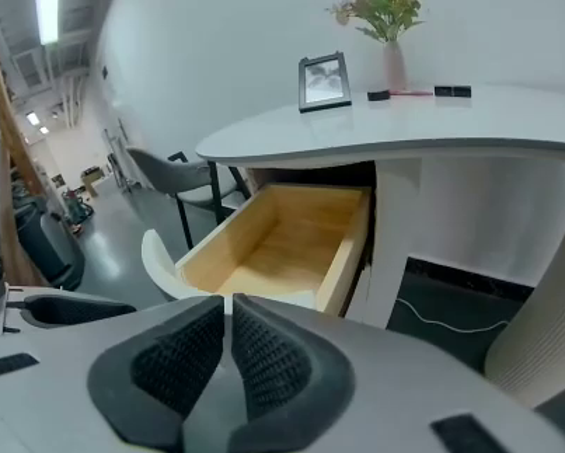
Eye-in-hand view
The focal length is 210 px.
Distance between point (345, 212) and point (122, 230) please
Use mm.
2393 millimeters.
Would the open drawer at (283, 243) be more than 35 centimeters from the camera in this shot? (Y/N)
Y.
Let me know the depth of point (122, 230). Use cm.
192.8 centimeters.
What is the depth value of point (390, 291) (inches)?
22.4 inches.
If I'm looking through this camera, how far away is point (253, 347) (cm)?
9.3 centimeters.
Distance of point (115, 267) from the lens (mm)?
1429 millimeters.
